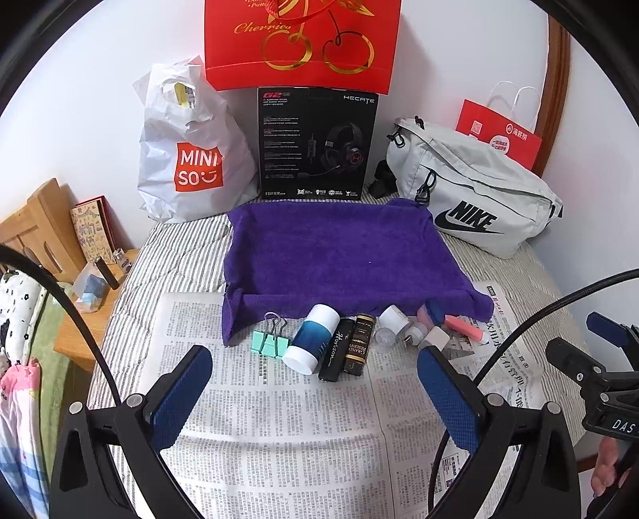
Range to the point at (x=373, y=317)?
296 millimeters
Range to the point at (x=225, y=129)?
300 millimeters
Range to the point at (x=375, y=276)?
350 millimeters
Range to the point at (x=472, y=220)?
387 millimeters
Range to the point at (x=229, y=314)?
253 millimeters
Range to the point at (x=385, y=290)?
334 millimeters
